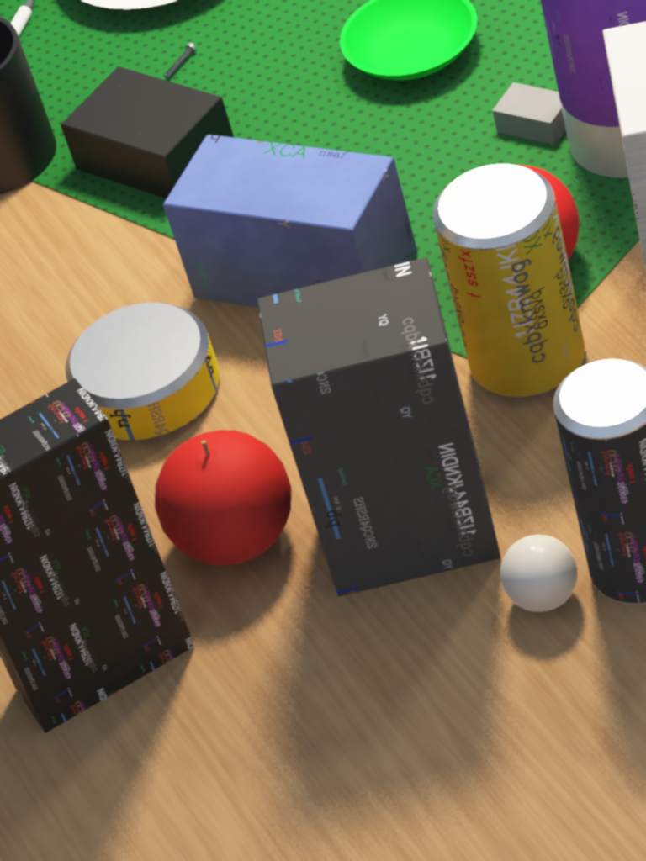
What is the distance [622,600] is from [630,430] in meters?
0.13

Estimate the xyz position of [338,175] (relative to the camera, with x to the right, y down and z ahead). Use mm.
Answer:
(9, -146, 1612)

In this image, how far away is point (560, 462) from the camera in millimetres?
1529

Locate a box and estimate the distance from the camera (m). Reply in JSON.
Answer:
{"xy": [378, 426], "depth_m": 1.410}

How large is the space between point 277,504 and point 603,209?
303mm

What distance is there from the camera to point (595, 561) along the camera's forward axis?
143.5 centimetres

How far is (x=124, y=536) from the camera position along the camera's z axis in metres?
1.42

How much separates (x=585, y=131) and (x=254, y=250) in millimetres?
211

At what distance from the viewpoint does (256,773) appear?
1.43 metres

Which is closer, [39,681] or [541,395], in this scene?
[39,681]

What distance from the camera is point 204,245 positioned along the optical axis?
5.381 feet

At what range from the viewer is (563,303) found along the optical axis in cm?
153.1

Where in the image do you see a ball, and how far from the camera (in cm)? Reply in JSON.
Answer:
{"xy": [538, 573], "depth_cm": 143.2}

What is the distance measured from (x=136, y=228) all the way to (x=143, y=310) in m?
0.12

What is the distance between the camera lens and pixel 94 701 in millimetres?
1478

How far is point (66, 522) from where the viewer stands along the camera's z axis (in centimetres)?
139.4

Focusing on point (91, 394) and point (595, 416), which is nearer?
point (595, 416)

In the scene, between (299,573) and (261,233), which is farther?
(261,233)

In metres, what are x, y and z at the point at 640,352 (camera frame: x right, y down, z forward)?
(0.178, -0.044, 1.574)
